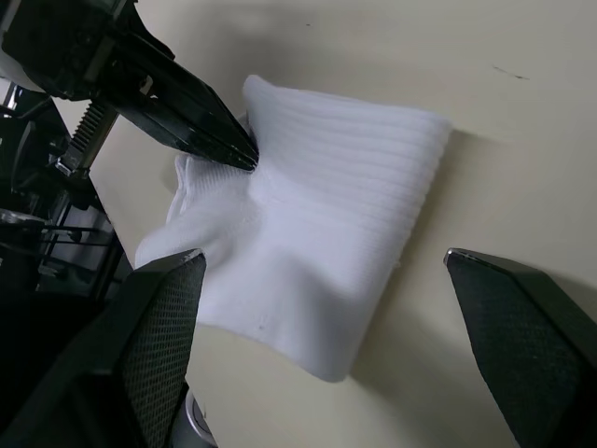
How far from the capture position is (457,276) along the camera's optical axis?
0.093m

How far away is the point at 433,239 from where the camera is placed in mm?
112

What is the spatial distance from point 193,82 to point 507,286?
131mm

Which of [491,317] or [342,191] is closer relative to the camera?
[491,317]

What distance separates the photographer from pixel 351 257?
0.113 meters

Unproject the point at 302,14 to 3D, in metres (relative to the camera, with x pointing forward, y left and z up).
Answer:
(0.195, -0.003, 0.110)

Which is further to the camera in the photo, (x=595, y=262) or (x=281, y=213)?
(x=281, y=213)

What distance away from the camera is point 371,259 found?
0.359 ft

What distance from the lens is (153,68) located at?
145 mm

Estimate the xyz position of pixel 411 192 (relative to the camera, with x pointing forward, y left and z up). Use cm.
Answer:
(10.6, -3.3, 0.8)

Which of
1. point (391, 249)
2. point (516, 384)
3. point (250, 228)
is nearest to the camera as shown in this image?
point (516, 384)

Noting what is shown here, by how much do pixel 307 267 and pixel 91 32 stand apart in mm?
114

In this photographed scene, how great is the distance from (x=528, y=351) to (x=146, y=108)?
5.88 inches

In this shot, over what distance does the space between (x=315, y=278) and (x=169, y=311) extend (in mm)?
56

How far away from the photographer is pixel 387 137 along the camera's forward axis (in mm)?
110

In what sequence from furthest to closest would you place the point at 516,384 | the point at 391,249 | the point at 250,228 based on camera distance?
the point at 250,228, the point at 391,249, the point at 516,384

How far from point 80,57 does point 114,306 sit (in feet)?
0.364

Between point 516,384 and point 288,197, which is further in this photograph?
point 288,197

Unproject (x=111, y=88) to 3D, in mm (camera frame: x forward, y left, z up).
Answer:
(146, 74, 53)

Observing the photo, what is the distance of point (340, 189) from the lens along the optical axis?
12.1 centimetres

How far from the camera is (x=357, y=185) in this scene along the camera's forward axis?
116mm

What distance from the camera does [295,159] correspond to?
0.141m

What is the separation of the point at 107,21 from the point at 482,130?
5.34 inches
